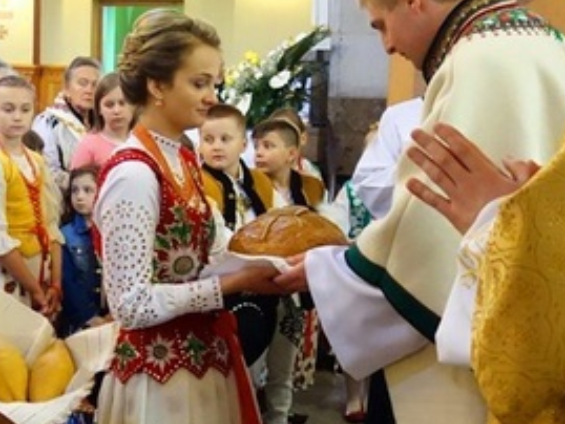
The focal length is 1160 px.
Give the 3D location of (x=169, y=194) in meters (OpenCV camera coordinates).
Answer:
(-0.25, -0.04, 2.57)

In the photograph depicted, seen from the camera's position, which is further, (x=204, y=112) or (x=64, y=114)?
(x=64, y=114)

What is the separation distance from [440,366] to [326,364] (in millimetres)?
4891

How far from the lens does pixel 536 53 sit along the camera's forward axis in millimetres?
2126

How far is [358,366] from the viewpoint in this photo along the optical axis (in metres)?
2.10

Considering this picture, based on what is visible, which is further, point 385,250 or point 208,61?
point 208,61

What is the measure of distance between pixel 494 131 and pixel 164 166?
0.79 meters

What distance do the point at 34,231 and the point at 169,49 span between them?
7.69 ft

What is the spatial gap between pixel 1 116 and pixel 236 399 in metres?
2.36

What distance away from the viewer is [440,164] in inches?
65.5

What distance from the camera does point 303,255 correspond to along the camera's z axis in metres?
2.40

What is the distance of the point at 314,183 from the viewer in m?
5.82

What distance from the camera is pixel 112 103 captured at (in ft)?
17.9

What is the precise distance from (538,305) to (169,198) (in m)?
1.30

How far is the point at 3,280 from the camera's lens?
465 centimetres

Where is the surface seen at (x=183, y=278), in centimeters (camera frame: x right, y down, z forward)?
(-22, 15, 260)

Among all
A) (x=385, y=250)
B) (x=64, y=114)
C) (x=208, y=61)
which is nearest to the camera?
(x=385, y=250)

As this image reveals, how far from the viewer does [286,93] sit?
707 centimetres

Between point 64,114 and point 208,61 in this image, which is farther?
point 64,114

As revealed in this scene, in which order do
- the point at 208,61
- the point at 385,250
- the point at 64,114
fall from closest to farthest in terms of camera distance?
the point at 385,250 < the point at 208,61 < the point at 64,114

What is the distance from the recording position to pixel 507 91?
6.82ft

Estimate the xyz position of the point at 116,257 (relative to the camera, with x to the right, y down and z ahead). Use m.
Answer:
(-0.36, 0.10, 2.51)

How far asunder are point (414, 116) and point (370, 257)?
2.54 m
